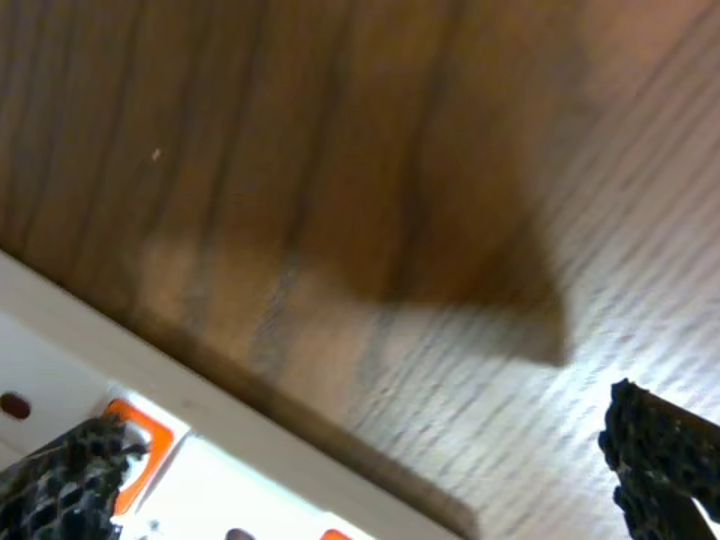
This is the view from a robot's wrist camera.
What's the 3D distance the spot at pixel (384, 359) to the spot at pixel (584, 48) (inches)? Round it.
3
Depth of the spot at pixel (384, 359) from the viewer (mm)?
116
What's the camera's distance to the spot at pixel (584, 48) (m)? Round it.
0.09
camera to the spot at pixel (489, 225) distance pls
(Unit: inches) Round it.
4
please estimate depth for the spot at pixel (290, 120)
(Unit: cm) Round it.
10
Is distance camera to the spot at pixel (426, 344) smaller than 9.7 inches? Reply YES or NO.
YES
